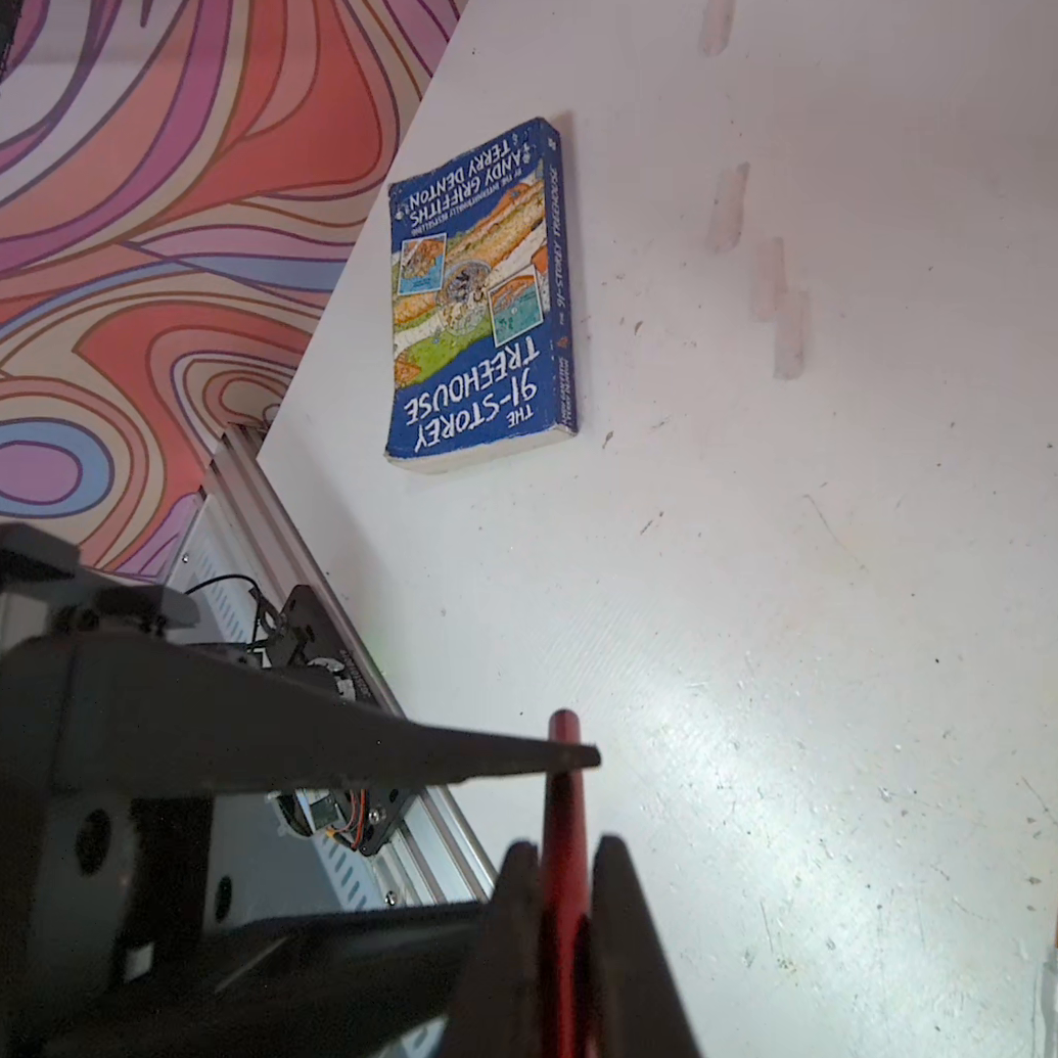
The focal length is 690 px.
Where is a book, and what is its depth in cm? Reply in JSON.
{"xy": [480, 301], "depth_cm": 45.3}
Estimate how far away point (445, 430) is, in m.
0.448
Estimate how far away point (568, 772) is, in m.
0.110
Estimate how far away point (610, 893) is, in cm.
8.0
